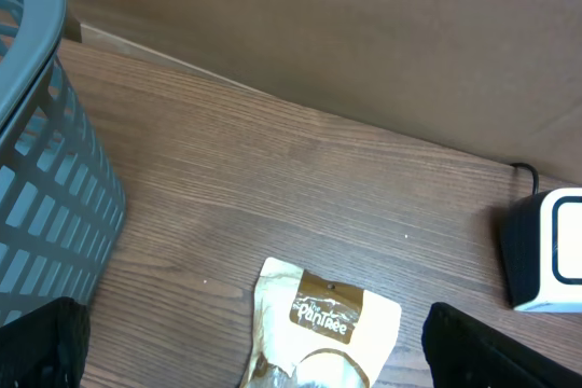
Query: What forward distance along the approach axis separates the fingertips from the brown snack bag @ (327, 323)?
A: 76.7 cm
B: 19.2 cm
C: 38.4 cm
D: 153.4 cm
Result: B
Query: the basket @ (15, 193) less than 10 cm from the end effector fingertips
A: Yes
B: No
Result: B
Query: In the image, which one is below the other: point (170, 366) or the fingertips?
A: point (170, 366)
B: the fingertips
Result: A
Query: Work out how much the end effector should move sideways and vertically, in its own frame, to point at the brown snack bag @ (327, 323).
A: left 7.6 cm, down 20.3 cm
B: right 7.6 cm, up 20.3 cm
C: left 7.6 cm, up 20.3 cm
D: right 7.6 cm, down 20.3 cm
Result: D
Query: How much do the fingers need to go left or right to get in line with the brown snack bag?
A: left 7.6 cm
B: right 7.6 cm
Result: B
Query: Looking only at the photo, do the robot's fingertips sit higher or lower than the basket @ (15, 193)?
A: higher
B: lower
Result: B
